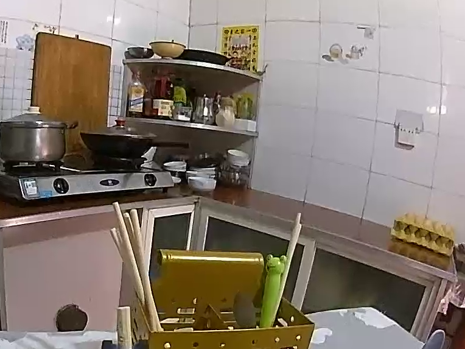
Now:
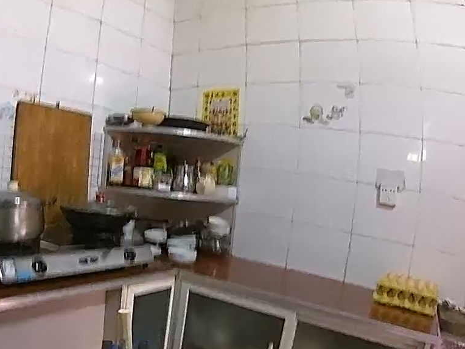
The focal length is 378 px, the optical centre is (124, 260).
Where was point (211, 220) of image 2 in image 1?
[231, 152]
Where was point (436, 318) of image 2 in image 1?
[452, 259]
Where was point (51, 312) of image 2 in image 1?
[72, 232]
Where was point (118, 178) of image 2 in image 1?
[138, 109]
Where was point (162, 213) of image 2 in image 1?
[182, 139]
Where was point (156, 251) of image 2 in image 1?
[176, 180]
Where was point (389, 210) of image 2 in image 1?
[407, 150]
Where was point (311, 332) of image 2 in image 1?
[330, 261]
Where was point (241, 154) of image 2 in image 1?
[261, 89]
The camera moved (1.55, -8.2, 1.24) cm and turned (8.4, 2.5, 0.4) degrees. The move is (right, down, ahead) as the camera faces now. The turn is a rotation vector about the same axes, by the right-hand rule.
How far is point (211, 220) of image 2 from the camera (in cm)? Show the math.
Same point in image 1: (231, 152)
Lens distortion: too large to triangulate
Depth by eye ≈ 199.3 cm
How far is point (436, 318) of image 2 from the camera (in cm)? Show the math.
Same point in image 1: (452, 259)
Lens distortion: too large to triangulate
Depth by eye ≈ 107.9 cm
